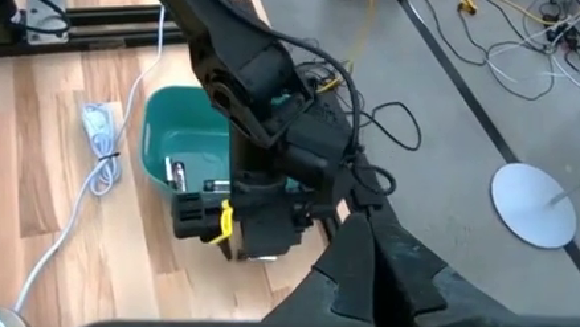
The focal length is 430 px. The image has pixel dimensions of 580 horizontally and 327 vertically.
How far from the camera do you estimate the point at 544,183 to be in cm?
184.6

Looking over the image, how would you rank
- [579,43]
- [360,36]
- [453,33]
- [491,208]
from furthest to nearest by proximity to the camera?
[579,43] → [453,33] → [360,36] → [491,208]

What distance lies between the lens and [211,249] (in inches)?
21.58

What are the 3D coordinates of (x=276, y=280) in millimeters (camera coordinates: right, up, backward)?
(-16, -146, -543)

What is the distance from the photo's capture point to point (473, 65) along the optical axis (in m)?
2.231

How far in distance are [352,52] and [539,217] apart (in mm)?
1133

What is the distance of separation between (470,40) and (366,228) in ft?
8.416

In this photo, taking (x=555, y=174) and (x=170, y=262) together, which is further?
(x=555, y=174)

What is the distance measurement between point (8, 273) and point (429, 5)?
8.145 ft

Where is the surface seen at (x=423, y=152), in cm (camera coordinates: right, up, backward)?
(58.3, 4.6, -183.6)

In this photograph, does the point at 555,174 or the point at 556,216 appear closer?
the point at 556,216

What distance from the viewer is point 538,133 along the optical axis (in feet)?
6.721

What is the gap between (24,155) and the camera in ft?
1.862

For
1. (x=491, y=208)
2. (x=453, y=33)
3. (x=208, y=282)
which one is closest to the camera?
(x=208, y=282)

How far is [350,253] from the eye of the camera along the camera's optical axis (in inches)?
3.15

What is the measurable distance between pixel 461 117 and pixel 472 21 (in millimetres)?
794

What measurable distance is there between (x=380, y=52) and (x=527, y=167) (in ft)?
2.920

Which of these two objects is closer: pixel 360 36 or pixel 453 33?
pixel 360 36

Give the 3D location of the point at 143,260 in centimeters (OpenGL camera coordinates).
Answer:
(-17.4, -11.6, -52.6)

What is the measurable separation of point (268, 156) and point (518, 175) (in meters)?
1.758

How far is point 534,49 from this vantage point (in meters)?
2.426

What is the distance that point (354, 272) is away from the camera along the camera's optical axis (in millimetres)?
73

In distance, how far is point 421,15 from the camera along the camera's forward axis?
237.9 centimetres
